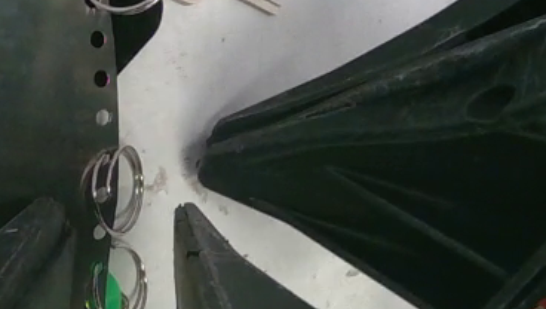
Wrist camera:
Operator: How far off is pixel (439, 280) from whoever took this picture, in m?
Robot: 0.172 metres
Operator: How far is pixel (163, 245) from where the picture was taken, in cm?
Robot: 18.3 centimetres
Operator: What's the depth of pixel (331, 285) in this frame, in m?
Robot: 0.253 metres
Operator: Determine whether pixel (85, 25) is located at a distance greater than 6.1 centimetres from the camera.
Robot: yep
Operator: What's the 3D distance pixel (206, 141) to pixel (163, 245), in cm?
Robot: 3.3 centimetres
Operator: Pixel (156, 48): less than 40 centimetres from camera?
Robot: yep
